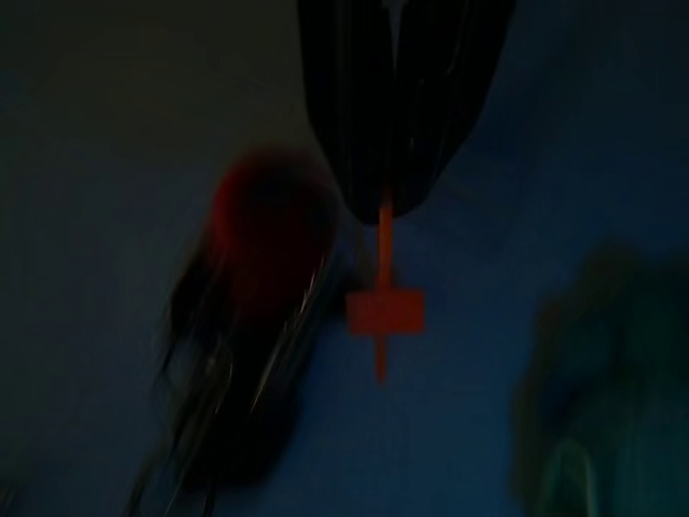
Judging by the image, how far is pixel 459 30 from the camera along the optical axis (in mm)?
63

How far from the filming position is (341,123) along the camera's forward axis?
75mm

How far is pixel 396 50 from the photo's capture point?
0.07 m
